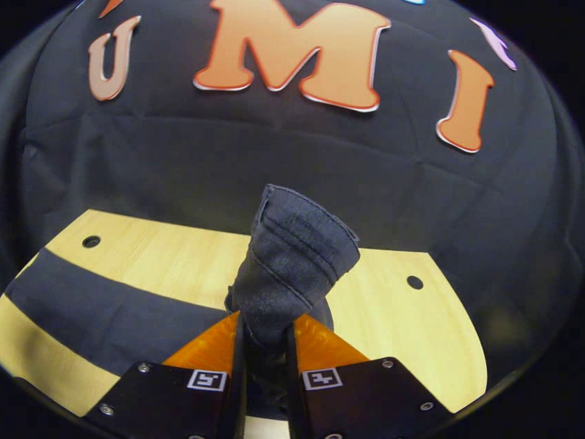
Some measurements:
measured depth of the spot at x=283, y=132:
392 mm
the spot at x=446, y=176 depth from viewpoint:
436 mm
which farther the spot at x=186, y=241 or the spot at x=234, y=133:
The spot at x=186, y=241
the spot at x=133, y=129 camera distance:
371 mm
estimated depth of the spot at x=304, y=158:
428 mm
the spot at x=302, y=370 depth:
72 mm
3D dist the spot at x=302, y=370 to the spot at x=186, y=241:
492 mm
